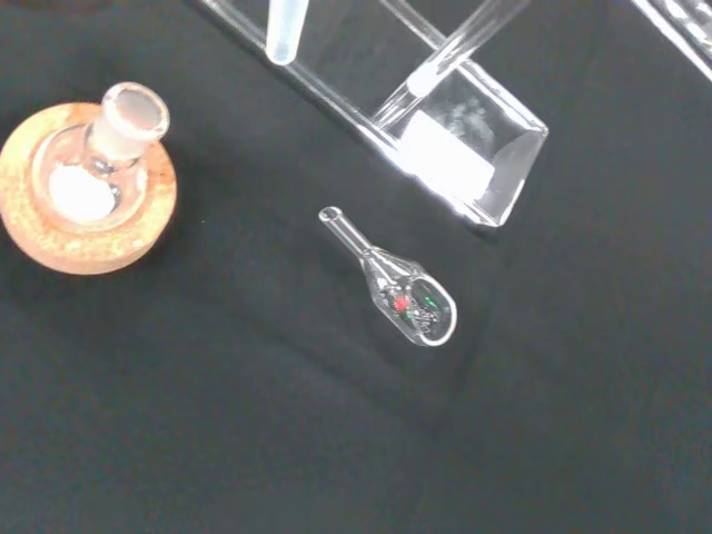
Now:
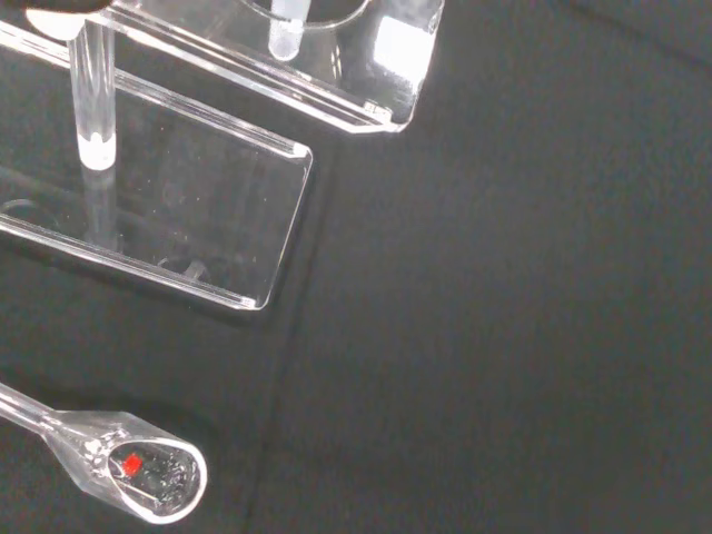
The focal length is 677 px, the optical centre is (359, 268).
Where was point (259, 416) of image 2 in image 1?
[482, 301]
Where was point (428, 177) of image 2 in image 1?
[618, 175]
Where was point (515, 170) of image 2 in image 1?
[677, 191]
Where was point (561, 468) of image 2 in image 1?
[670, 414]
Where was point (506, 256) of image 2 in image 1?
[660, 250]
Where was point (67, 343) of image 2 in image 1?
[376, 206]
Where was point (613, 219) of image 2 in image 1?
out of view
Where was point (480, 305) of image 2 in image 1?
[637, 278]
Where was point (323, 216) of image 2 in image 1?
[545, 177]
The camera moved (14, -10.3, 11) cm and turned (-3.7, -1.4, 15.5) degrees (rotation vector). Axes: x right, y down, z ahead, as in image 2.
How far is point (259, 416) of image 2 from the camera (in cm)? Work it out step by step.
In image 1: (482, 301)
Lens distortion: small
Without the rotation = (482, 301) rotated by (3.7, 1.4, -15.5) degrees = (498, 221)
Shift in x = 498 - 259 = 239 px
Pixels from centre = 498 - 359 = 139 px
Depth = (focal length * move right - pixels from centre * move ahead) / shift = (677 * 14 - 139 * 11) / 239 = (9478 - 1529) / 239 = 7949 / 239 = 33.3 cm
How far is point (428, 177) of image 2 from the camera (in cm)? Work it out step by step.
In image 1: (618, 175)
Lens distortion: small
Without the rotation = (618, 175) rotated by (3.7, 1.4, -15.5) degrees = (600, 59)
Shift in x = 600 - 428 = 172 px
Pixels from centre = 600 - 359 = 241 px
Depth = (focal length * move right - pixels from centre * move ahead) / shift = (677 * 14 - 241 * 11) / 172 = (9478 - 2651) / 172 = 6827 / 172 = 39.7 cm
